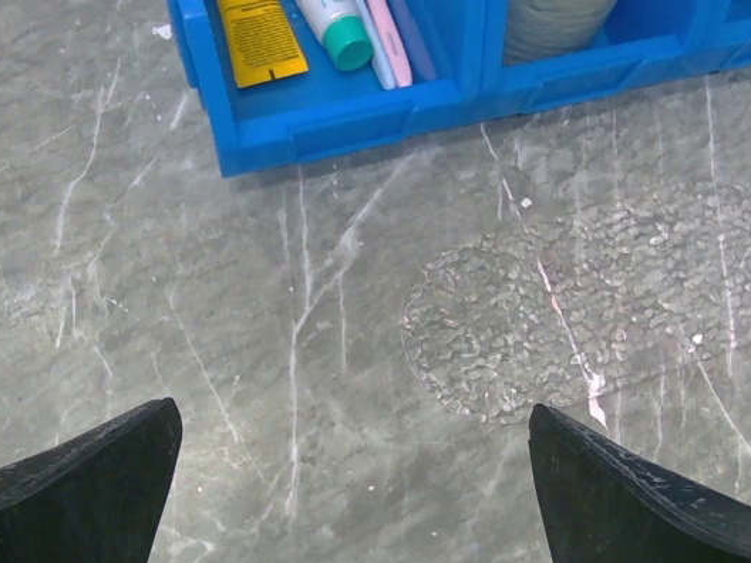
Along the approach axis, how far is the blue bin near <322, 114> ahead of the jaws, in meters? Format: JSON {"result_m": 0.228}
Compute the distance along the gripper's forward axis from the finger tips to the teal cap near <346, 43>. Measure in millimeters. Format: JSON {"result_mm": 299}
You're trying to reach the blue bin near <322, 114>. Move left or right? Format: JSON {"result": "left"}
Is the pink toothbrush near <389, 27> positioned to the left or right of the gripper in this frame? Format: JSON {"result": "right"}
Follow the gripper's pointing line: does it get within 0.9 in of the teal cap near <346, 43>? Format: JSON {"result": false}
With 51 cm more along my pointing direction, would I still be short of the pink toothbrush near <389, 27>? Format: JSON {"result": false}
